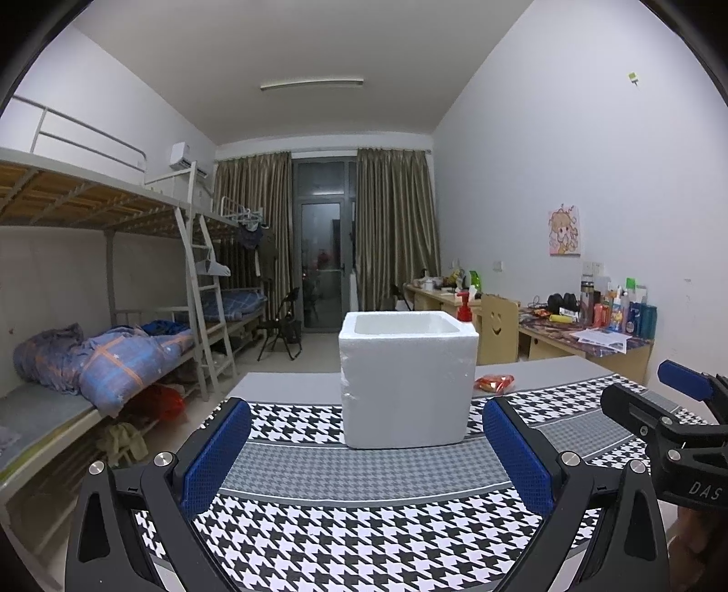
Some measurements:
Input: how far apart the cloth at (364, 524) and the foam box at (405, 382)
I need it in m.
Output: 0.17 m.
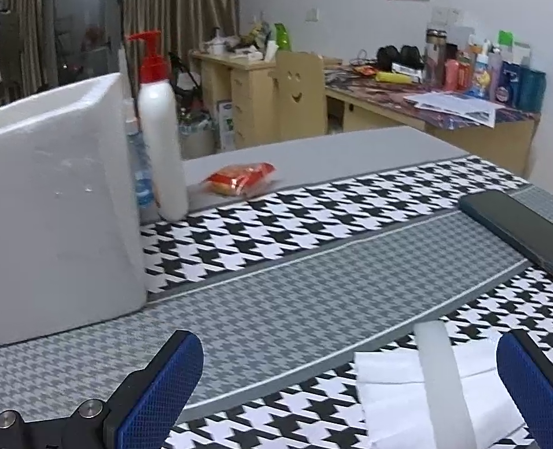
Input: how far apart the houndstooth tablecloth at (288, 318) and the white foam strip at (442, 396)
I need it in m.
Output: 0.12 m.
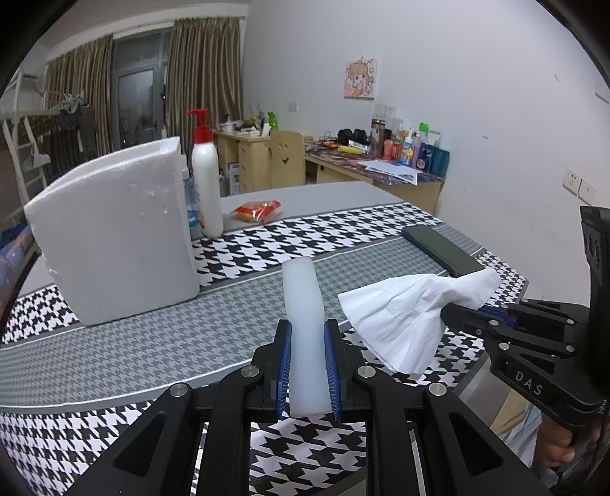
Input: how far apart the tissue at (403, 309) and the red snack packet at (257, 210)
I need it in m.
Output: 0.30 m.
